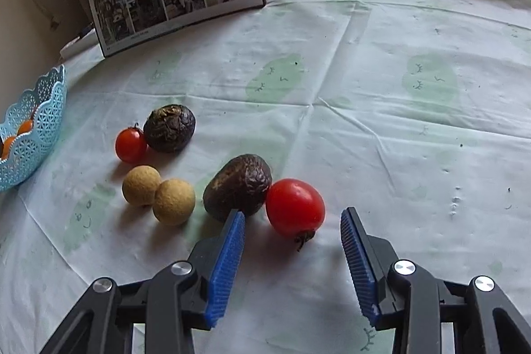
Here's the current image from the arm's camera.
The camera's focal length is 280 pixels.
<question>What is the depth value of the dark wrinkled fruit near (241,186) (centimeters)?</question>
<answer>12.8</answer>
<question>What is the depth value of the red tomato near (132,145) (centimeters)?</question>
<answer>18.0</answer>
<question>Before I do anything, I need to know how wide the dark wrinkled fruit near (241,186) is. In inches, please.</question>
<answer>1.5</answer>
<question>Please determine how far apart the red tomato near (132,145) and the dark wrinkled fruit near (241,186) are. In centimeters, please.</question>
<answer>11.0</answer>
